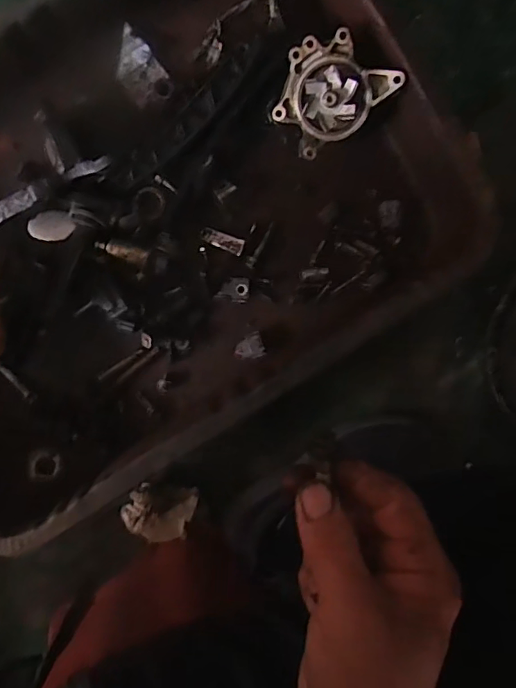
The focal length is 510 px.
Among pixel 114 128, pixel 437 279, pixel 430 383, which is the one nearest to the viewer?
pixel 437 279

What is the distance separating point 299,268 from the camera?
59.2 centimetres

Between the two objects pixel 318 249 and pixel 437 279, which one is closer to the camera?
pixel 437 279

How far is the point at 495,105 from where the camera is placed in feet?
1.912

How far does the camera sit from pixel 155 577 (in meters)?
0.551

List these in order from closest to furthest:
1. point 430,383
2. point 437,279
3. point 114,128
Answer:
1. point 437,279
2. point 114,128
3. point 430,383

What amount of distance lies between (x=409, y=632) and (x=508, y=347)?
46.4 cm

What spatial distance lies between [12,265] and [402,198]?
1.452ft

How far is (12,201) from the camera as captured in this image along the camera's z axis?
0.518 m

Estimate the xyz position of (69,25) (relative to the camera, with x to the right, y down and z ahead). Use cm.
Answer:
(-18.8, -31.7, 50.5)

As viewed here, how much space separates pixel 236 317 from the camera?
583 mm

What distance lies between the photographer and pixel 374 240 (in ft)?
1.935

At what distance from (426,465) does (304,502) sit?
17.19 inches

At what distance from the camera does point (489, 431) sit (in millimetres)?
610

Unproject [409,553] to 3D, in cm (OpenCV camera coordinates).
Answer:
(6.6, 9.2, 22.3)

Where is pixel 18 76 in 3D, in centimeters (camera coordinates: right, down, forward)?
(-24.5, -27.3, 52.0)

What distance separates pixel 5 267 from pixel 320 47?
0.404 m

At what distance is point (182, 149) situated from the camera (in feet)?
1.783

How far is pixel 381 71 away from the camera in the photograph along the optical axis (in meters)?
0.485

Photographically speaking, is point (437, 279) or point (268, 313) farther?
point (268, 313)

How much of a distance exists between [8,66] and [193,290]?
286 mm

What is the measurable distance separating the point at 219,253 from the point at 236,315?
74 millimetres
